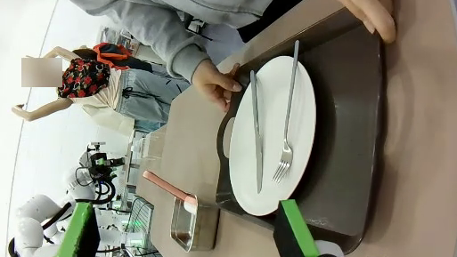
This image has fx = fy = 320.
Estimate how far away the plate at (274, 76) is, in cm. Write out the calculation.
Real span ≈ 25.4 cm
Edges: (258, 215), (286, 56)
Apparent span = √((286 - 258)² + (215 - 56)²) = 161 px
Depth = focal length · real span / apparent span = 320 · 25.4 / 161 = 50.5 cm
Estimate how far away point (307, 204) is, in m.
0.399
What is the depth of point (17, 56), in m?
3.816
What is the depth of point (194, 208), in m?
0.690
